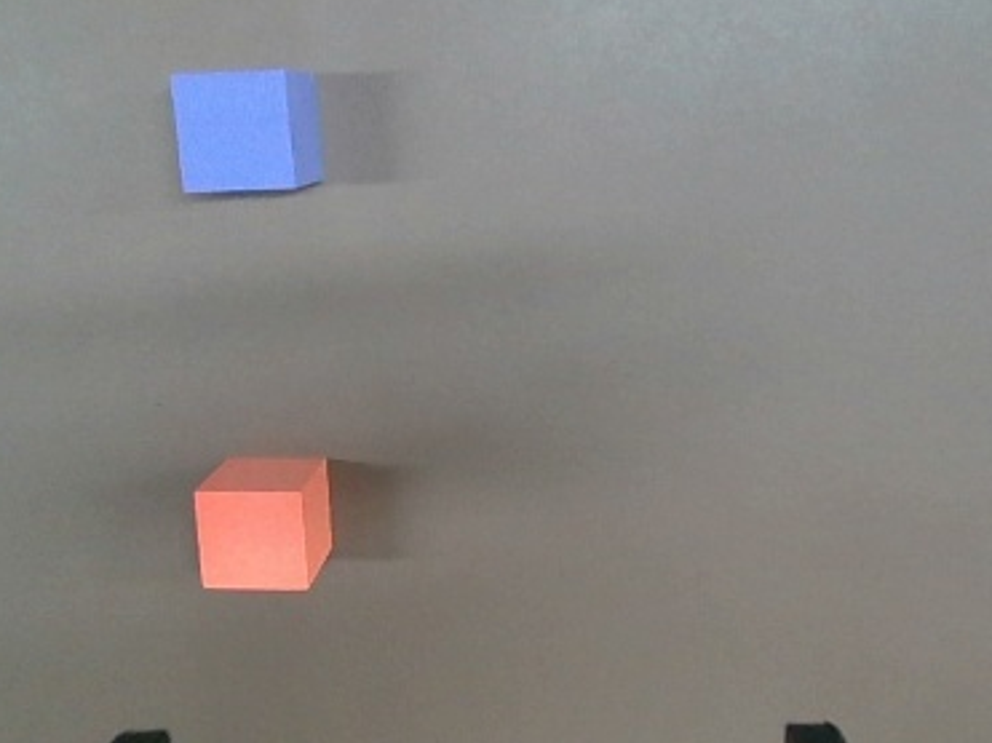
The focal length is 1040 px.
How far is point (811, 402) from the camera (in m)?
0.617
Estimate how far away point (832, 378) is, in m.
0.613
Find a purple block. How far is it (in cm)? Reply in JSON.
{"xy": [244, 129], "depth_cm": 52.5}
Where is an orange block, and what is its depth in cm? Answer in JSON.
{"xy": [263, 527], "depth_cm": 58.5}
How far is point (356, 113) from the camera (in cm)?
58.4
